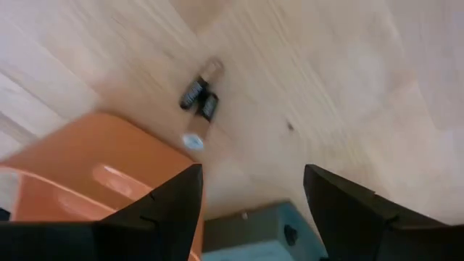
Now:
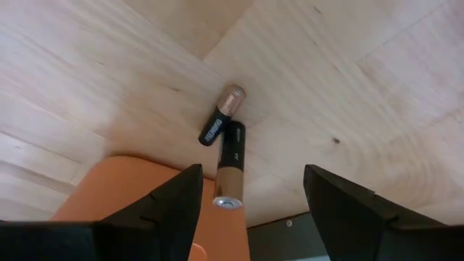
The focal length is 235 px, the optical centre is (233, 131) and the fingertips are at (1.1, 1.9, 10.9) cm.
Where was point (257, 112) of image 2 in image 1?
[230, 87]
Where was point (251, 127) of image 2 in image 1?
[223, 101]
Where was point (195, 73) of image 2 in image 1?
[188, 43]
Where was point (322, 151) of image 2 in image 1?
[280, 136]
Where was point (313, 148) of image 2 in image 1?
[273, 132]
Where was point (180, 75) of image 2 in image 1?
[176, 42]
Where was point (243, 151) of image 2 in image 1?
[213, 122]
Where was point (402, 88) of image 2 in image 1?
[338, 84]
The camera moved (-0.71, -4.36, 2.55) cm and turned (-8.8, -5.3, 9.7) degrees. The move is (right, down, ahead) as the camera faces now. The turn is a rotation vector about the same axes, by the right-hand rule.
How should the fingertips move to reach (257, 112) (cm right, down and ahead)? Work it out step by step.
In image 1: (230, 87)
Lens distortion: small
Corrected for the turn = (230, 87) rotated by (8.8, 5.3, -9.7) degrees = (241, 48)
Disparity in y = 48 - 112 = -64 px
Pixels from centre = 48 - 131 = -83 px
Depth = (focal length × move down - pixels from centre × move ahead) / disparity = (235 × (-4.36) - (-83) × 2.55) / (-64) = (-1024.6 - (-211.65)) / (-64) = -812.95 / (-64) = 12.7 cm
Right of the camera = (x - centre x) × depth / focal length = (257 - 233) × 12.7 / 235 = 1.3 cm
Down from the camera = (y - centre y) × depth / focal length = (112 - 131) × 12.7 / 235 = -1.0 cm
From the fingertips = (right, down, depth) - fingertips = (1.3, -1.0, 12.7) - (1.1, 1.9, 10.9) = (0.2, -2.9, 1.8) cm
Would the fingertips close on that exact spot? no
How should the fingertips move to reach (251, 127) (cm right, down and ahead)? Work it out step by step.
In image 1: (223, 101)
Lens distortion: small
Corrected for the turn = (223, 101) rotated by (8.8, 5.3, -9.7) degrees = (237, 64)
Disparity in y = 64 - 127 = -63 px
Pixels from centre = 64 - 131 = -67 px
Depth = (focal length × move down - pixels from centre × move ahead) / disparity = (235 × (-4.36) - (-67) × 2.55) / (-63) = (-1024.6 - (-170.85)) / (-63) = -853.75 / (-63) = 13.6 cm
Right of the camera = (x - centre x) × depth / focal length = (251 - 233) × 13.6 / 235 = 1.0 cm
Down from the camera = (y - centre y) × depth / focal length = (127 - 131) × 13.6 / 235 = -0.2 cm
From the fingertips = (right, down, depth) - fingertips = (1.0, -0.2, 13.6) - (1.1, 1.9, 10.9) = (-0.1, -2.1, 2.7) cm
Would the fingertips close on that exact spot? no
